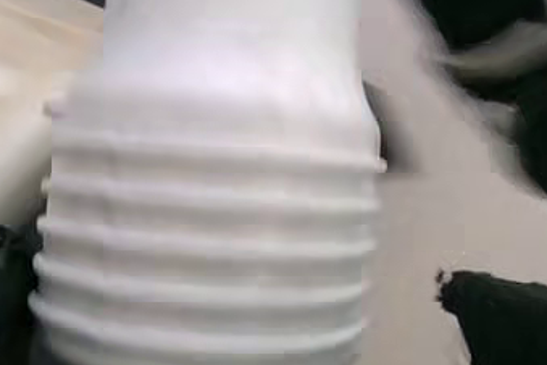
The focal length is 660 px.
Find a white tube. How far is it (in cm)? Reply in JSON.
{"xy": [208, 223], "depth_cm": 7.4}
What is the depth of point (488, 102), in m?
0.292
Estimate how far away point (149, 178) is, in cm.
7.5
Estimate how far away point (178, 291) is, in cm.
7.3
